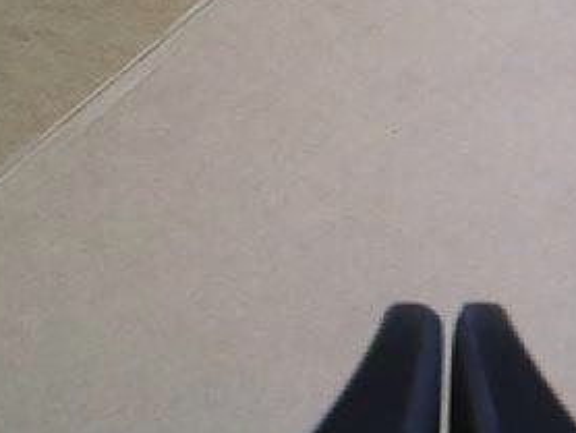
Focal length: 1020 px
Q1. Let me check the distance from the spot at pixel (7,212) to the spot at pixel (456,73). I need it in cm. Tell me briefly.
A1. Looks like 14.8 cm.

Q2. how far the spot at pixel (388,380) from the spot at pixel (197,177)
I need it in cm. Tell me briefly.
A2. Looks like 23.2 cm.

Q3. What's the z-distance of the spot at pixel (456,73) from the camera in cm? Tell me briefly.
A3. Close to 34.0 cm.

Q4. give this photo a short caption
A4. dark gripper over a plain pale surface

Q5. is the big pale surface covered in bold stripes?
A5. no, the pale surface is plain, with no bold stripes.

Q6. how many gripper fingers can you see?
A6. two

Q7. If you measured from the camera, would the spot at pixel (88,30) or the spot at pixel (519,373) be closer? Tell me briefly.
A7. Going with the spot at pixel (519,373).

